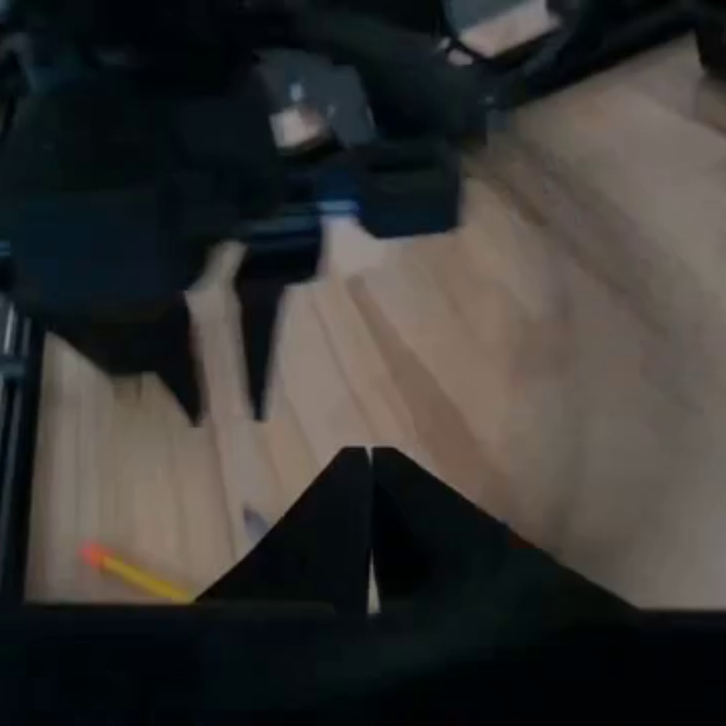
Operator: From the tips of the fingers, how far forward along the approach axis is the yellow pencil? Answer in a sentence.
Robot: Depth-wise, along the approach, the yellow pencil lies in front of the fingers by 21.4 cm.
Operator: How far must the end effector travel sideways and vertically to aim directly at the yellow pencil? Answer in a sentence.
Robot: Aligning the claw with the yellow pencil in the tool frame takes 13.7 cm left and 17.1 cm down.
